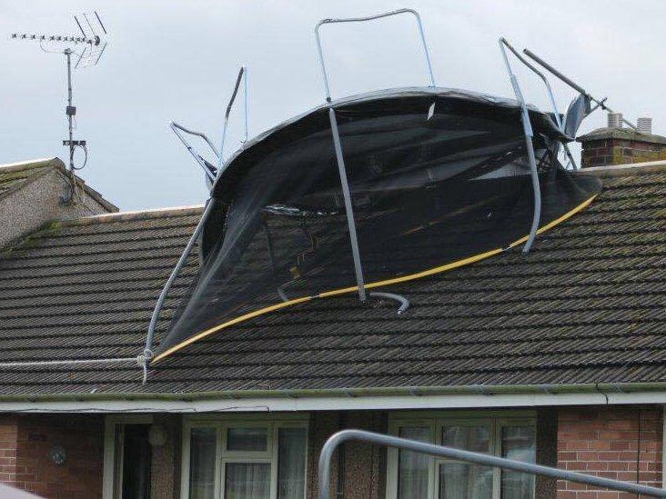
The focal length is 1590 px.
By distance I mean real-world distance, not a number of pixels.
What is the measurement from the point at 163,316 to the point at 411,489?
3820 mm

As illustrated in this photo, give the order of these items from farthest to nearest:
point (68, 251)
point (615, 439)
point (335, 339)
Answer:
point (68, 251)
point (335, 339)
point (615, 439)

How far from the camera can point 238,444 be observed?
1569 cm

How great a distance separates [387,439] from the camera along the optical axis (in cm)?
774

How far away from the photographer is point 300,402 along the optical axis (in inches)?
554

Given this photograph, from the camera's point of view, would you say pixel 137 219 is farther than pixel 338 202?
Yes

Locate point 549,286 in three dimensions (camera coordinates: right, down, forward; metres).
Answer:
(2.03, 0.35, 14.85)

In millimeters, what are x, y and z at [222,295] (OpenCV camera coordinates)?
(-1115, 468, 16017)

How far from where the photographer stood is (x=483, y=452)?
14.2 metres

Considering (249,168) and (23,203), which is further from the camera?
(23,203)

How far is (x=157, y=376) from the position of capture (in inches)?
605

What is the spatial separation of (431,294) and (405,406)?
7.08 ft

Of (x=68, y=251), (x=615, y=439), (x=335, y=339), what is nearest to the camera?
(x=615, y=439)

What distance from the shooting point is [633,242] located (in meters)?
15.2

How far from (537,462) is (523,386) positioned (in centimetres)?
124

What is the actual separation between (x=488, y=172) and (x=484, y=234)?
0.72 m

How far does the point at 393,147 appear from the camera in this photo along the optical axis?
15999 millimetres

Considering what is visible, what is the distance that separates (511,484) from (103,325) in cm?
541

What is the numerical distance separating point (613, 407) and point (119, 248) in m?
8.30

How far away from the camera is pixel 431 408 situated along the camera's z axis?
13897 mm

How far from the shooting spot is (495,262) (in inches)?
619

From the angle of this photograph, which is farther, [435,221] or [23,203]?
[23,203]

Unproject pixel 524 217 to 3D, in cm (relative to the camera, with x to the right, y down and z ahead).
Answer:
(194, -32, 1604)
